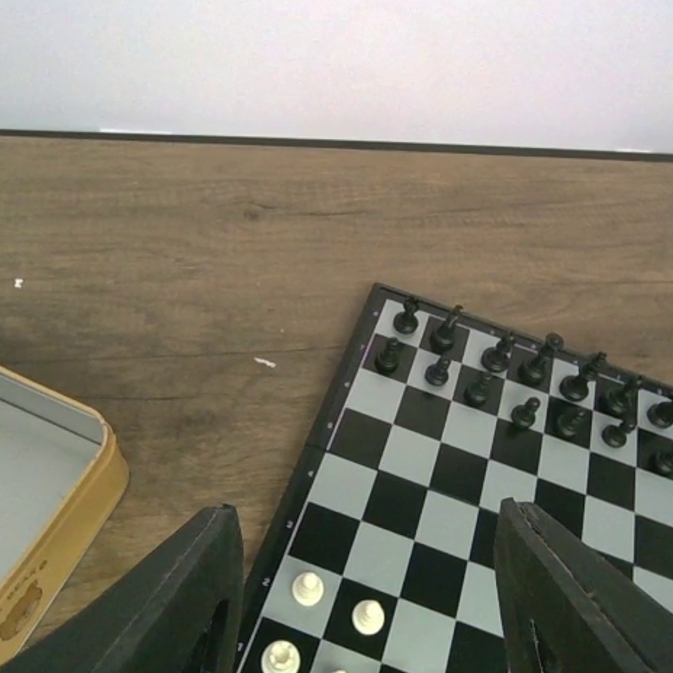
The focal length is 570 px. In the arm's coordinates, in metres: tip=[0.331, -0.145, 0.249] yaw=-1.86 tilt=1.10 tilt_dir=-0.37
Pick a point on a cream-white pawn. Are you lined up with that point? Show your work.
Cream-white pawn: at (282, 653)
Spot straight below the gripper: below the image
Error right in the image ≈ -0.008 m
Error up in the image ≈ 0.012 m
Image right, in the arm's axes = (cos(yaw), sin(yaw)) = (cos(-1.86), sin(-1.86)) = (-0.285, -0.958)
Image up, in the arm's axes = (-sin(yaw), cos(yaw)) = (0.958, -0.285)
Move = error right · image right + error up · image up = -0.008 · (-0.285, -0.958) + 0.012 · (0.958, -0.285) = (0.014, 0.004) m
Goal = tip + move = (0.331, -0.145) + (0.014, 0.004) = (0.345, -0.141) m
Distance to move = √(0.014² + 0.004²) = 0.015 m
Lined up (within 0.02 m)? 0.015 < 0.02, so yes
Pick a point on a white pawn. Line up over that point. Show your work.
White pawn: at (308, 588)
Spot straight below the gripper: below the image
Error right in the image ≈ 0.003 m
Error up in the image ≈ 0.043 m
Image right, in the arm's axes = (cos(yaw), sin(yaw)) = (cos(-1.86), sin(-1.86)) = (-0.285, -0.958)
Image up, in the arm's axes = (-sin(yaw), cos(yaw)) = (0.958, -0.285)
Move = error right · image right + error up · image up = 0.003 · (-0.285, -0.958) + 0.043 · (0.958, -0.285) = (0.040, -0.015) m
Goal = tip + move = (0.331, -0.145) + (0.040, -0.015) = (0.371, -0.160) m
Distance to move = √(0.040² + (-0.015)²) = 0.043 m
Lined up before moving (within 0.02 m)? 0.043 ≥ 0.02, so no
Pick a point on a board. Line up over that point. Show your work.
Board: at (405, 472)
Spot straight below the gripper: below the image
Error right in the image ≈ 0.057 m
Error up in the image ≈ 0.110 m
Image right, in the arm's axes = (cos(yaw), sin(yaw)) = (cos(-1.86), sin(-1.86)) = (-0.285, -0.958)
Image up, in the arm's axes = (-sin(yaw), cos(yaw)) = (0.958, -0.285)
Move = error right · image right + error up · image up = 0.057 · (-0.285, -0.958) + 0.110 · (0.958, -0.285) = (0.089, -0.086) m
Goal = tip + move = (0.331, -0.145) + (0.089, -0.086) = (0.420, -0.231) m
Distance to move = √(0.089² + (-0.086)²) = 0.124 m
Lined up before moving (within 0.02 m)? 0.124 ≥ 0.02, so no
